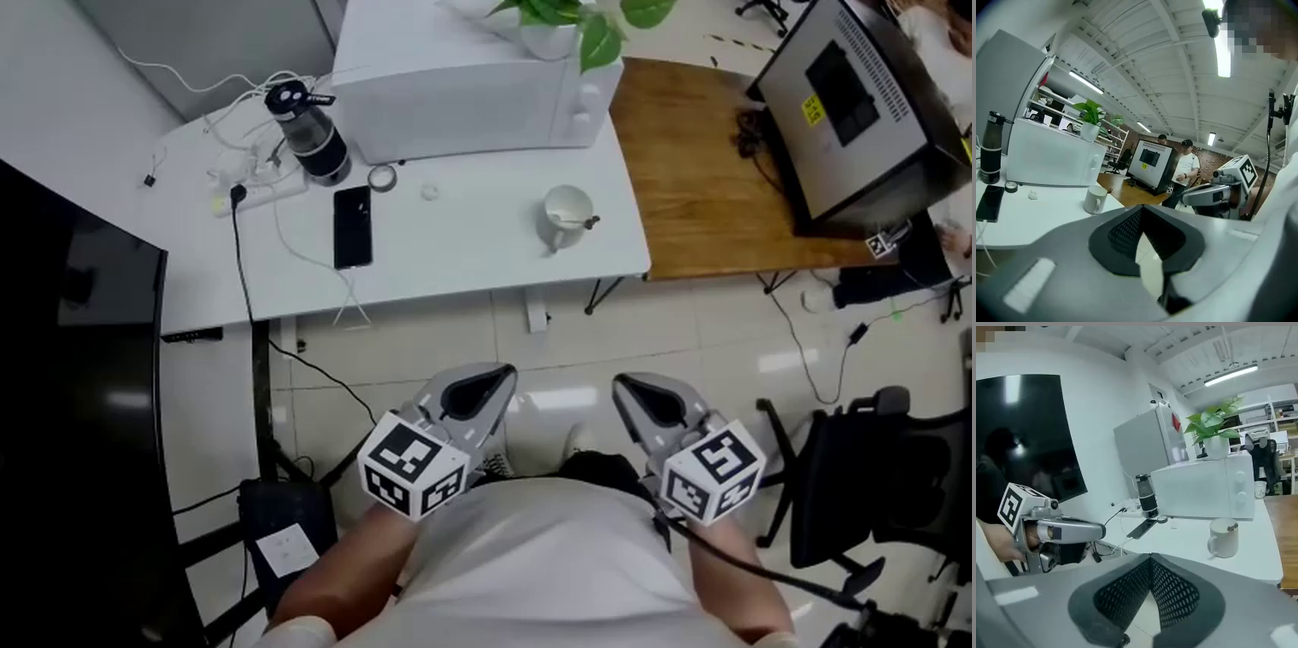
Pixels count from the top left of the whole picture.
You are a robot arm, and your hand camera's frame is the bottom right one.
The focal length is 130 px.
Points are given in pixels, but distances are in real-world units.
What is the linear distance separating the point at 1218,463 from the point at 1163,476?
0.27 meters

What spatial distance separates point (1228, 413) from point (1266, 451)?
1795 millimetres

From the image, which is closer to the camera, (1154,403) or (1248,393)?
(1154,403)

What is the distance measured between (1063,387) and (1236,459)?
4.613ft

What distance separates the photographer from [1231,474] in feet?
1.30

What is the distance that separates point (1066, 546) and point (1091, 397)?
1390 mm

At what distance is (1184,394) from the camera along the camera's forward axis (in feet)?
10.18

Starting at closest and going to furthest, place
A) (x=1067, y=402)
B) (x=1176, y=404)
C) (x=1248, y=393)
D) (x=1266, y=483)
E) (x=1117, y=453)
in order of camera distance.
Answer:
(x=1266, y=483), (x=1067, y=402), (x=1117, y=453), (x=1176, y=404), (x=1248, y=393)

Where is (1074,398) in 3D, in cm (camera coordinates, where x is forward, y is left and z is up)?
(101.4, 58.4, 80.8)

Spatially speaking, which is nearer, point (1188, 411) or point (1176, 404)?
point (1176, 404)

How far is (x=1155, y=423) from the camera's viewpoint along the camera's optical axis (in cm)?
99.3

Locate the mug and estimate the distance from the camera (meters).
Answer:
(1224, 540), 0.281 meters

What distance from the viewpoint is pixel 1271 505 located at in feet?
1.44

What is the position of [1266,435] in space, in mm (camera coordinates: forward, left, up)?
(1140, -1650, 714)

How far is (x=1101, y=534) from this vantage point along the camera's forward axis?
0.636ft

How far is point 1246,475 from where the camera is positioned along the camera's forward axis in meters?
0.36

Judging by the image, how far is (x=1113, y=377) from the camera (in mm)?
1331

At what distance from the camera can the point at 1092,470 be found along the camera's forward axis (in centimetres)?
113.2
